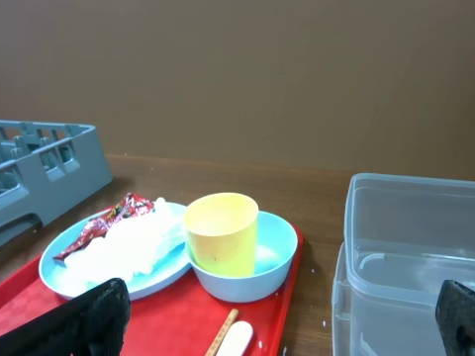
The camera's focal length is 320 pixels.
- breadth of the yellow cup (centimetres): 6.4
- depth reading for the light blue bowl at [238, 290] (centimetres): 31.0
